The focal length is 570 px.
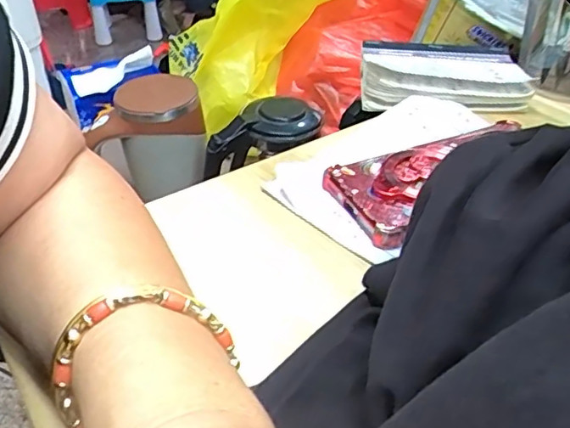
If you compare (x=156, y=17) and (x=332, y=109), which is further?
(x=156, y=17)

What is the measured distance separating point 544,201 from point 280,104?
1.286 ft

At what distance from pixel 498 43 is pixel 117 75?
19.60 inches

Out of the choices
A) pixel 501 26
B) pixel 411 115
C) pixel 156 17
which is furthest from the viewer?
pixel 156 17

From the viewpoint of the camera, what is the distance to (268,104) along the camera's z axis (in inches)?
23.59

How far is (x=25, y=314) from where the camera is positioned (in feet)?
0.740

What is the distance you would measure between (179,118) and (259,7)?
0.167 metres

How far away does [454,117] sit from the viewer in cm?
44.9

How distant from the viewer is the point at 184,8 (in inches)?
96.90

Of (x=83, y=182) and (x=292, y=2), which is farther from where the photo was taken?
(x=292, y=2)

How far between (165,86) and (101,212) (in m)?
0.394

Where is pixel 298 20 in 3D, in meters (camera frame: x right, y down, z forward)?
(0.016, -0.232, 0.689)

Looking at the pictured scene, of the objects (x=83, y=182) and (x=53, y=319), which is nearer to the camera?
(x=53, y=319)

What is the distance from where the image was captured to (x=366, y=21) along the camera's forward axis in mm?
713

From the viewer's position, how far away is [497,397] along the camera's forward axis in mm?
159

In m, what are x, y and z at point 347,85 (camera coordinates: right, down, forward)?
(0.074, -0.152, 0.679)

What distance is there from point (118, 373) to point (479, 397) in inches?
4.07

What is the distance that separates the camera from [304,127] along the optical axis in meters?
0.587

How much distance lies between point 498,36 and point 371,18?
196 millimetres

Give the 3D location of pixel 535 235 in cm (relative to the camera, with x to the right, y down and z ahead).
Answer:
(10.2, 0.9, 23.3)

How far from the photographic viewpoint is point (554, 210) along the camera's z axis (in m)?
0.242

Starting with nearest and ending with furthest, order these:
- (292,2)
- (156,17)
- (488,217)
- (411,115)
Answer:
(488,217) → (411,115) → (292,2) → (156,17)

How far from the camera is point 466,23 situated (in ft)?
1.897
